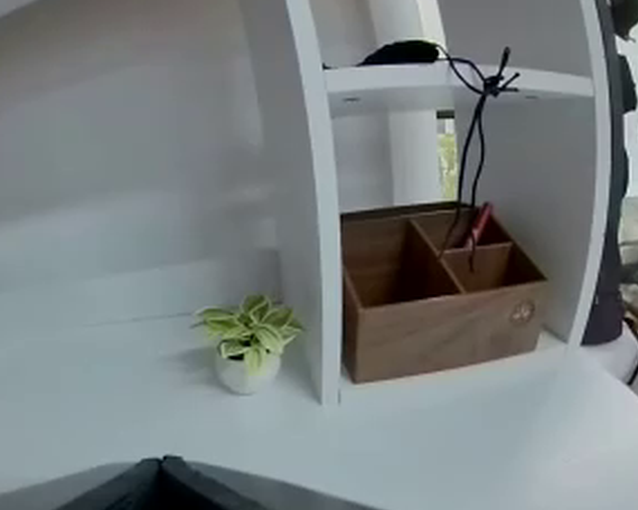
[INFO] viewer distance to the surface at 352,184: 585 millimetres
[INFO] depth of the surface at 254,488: 196 millimetres
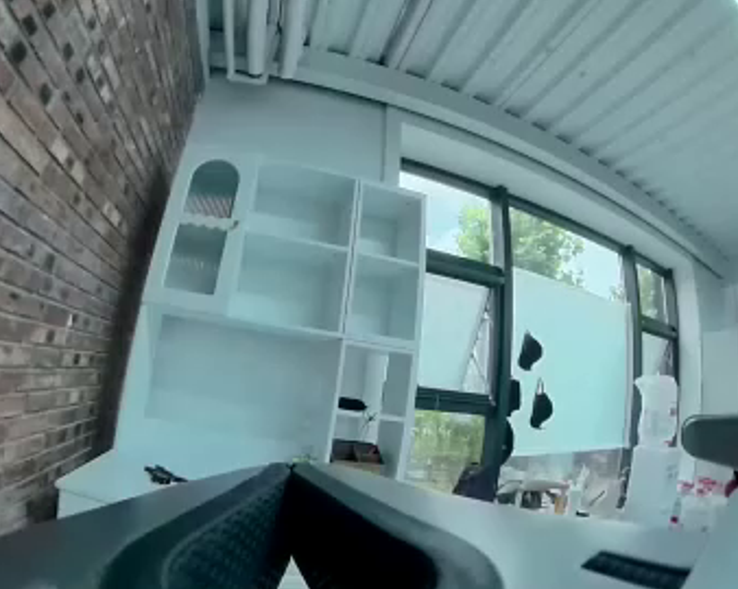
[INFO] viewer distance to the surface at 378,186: 1300 millimetres
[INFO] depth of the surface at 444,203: 2273 millimetres
